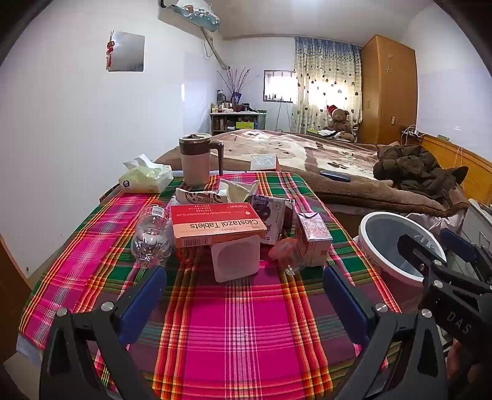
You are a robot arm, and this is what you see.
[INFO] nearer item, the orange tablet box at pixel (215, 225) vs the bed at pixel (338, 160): orange tablet box
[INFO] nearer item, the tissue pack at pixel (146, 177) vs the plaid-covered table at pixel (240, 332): plaid-covered table
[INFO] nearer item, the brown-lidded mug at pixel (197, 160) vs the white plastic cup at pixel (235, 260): white plastic cup
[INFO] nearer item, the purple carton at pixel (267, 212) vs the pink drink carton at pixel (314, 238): pink drink carton
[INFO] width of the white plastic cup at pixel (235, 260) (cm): 6.1
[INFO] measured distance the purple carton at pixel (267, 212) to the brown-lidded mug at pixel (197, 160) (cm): 27.5
